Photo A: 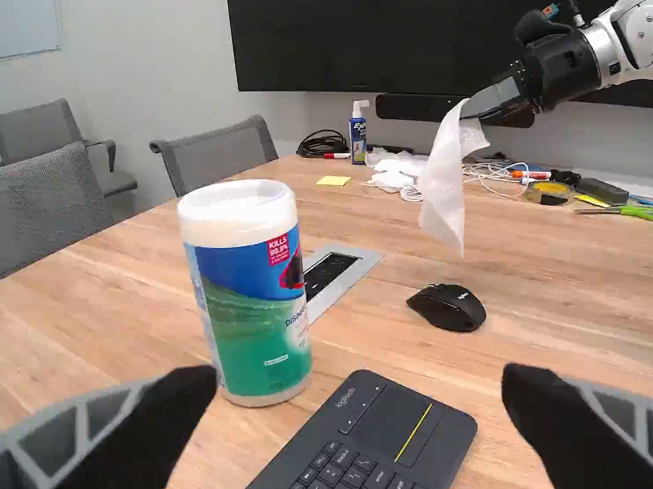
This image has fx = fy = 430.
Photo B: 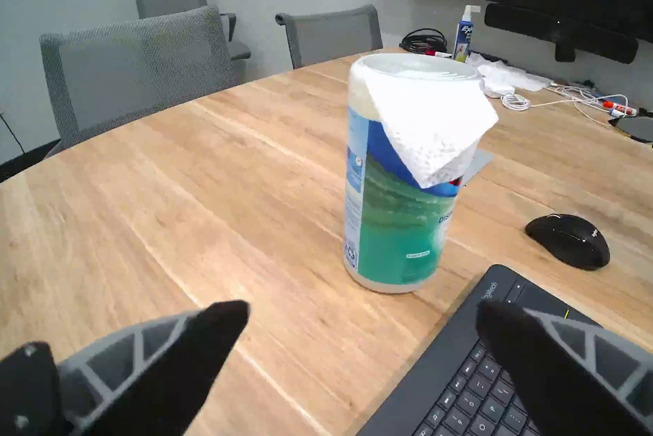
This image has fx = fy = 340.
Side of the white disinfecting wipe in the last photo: right.
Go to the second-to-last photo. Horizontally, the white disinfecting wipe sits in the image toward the right.
